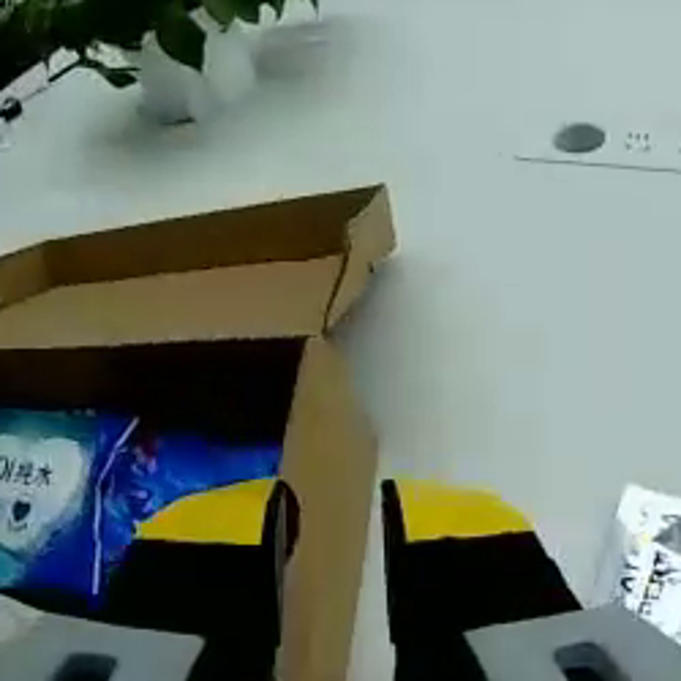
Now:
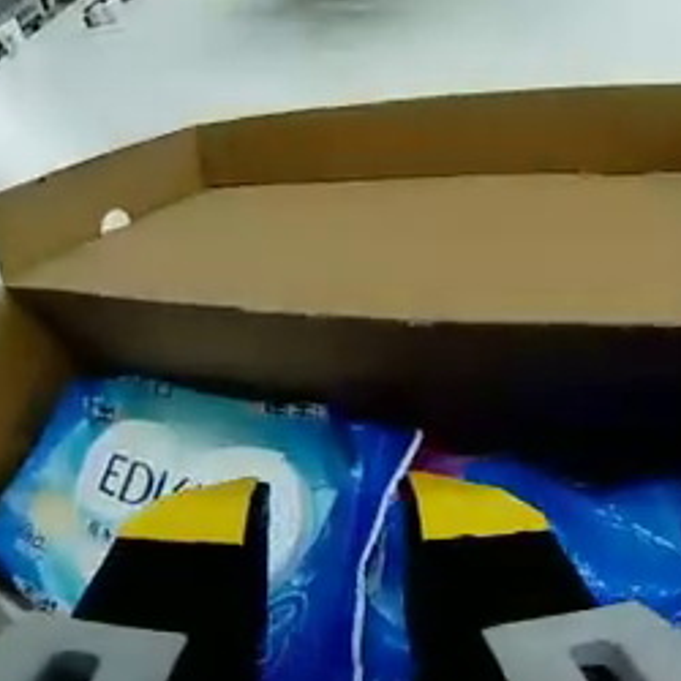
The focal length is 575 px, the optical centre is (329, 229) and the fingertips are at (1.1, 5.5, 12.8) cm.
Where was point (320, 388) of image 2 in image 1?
[88, 397]
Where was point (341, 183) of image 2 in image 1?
[134, 278]
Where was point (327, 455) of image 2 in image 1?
[92, 436]
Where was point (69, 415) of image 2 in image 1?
out of view
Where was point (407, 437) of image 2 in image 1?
[130, 420]
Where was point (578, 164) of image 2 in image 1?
[272, 255]
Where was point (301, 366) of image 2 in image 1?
[79, 386]
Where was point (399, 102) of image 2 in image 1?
[166, 222]
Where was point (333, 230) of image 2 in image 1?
[107, 309]
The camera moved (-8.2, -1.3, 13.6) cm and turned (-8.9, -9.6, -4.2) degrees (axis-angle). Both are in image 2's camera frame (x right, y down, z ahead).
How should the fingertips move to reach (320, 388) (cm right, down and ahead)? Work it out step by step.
Match in image 1: (88, 397)
Lens distortion: too large to triangulate
Depth by eye ≈ 17.1 cm
Right of the camera = (x - centre x) × depth / focal length = (320 - 329) × 17.1 / 575 = -0.3 cm
Down from the camera = (y - centre y) × depth / focal length = (388 - 229) × 17.1 / 575 = 4.7 cm
From the fingertips = (right, down, depth) - fingertips = (-0.3, 4.7, 17.1) - (1.1, 5.5, 12.8) = (-1.4, -0.8, 4.3) cm
Would closing now pinch that exact spot? no
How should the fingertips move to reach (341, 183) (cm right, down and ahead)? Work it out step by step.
Match in image 1: (134, 278)
Lens distortion: too large to triangulate
Depth by eye ≈ 29.0 cm
Right of the camera = (x - centre x) × depth / focal length = (341 - 329) × 29.0 / 575 = 0.6 cm
Down from the camera = (y - centre y) × depth / focal length = (183 - 229) × 29.0 / 575 = -2.3 cm
From the fingertips = (right, down, depth) - fingertips = (0.6, -2.3, 29.0) - (1.1, 5.5, 12.8) = (-0.5, -7.8, 16.2) cm
Would closing now pinch that exact spot? no
